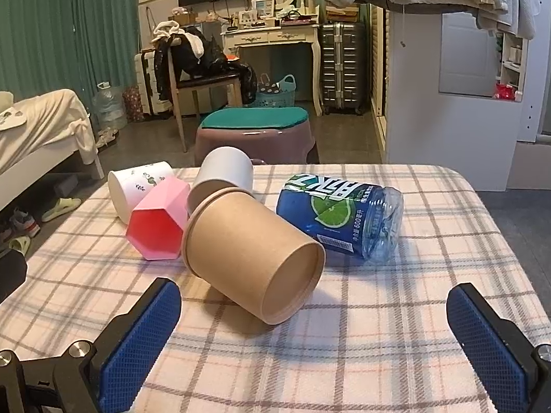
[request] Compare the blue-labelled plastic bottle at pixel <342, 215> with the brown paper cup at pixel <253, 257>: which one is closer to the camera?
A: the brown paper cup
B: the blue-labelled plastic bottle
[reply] A: the brown paper cup
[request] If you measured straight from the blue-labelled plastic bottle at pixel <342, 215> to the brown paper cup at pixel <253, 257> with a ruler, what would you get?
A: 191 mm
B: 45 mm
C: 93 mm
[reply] C: 93 mm
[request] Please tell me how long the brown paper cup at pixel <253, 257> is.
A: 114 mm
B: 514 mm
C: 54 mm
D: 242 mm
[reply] A: 114 mm
